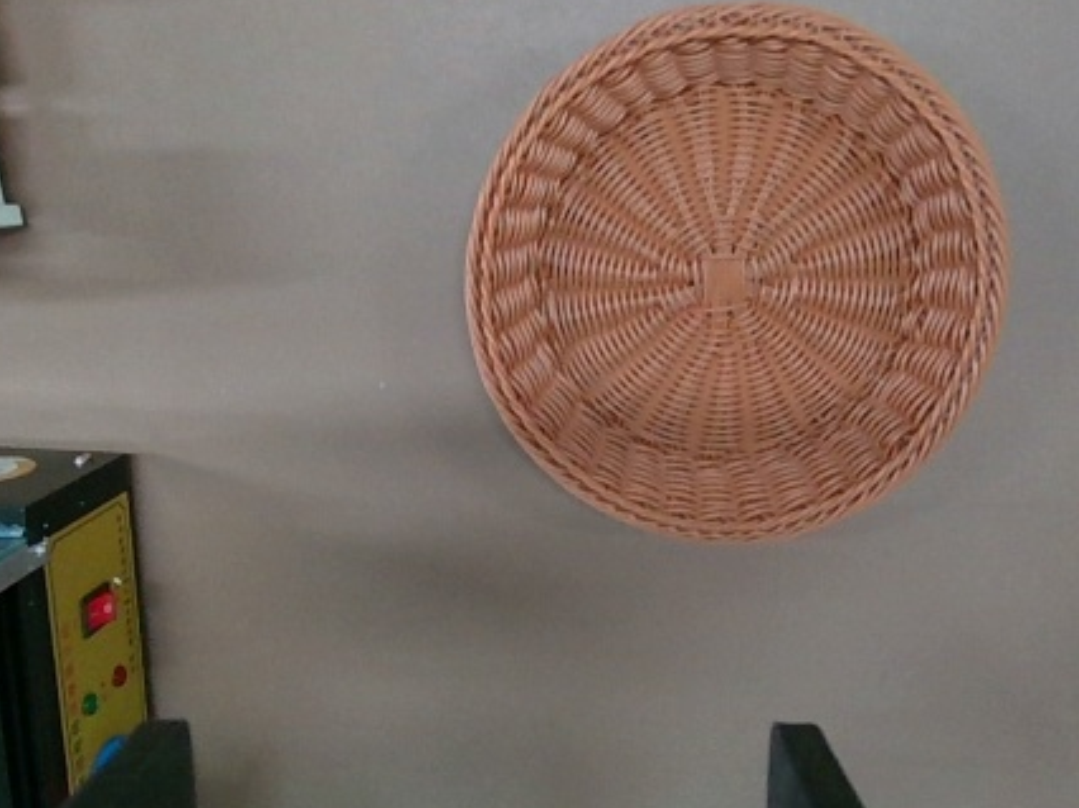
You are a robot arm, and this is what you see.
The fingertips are 45.3 centimetres off the tabletop.
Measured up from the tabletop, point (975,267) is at 5.1 centimetres.
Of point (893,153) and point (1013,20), point (1013,20) is lower.
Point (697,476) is 2.6 centimetres above the tabletop.
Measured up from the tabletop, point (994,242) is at 5.9 centimetres.
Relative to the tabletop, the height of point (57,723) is 11.5 centimetres.
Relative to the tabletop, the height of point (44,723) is 12.2 centimetres.
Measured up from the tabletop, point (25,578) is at 12.4 centimetres.
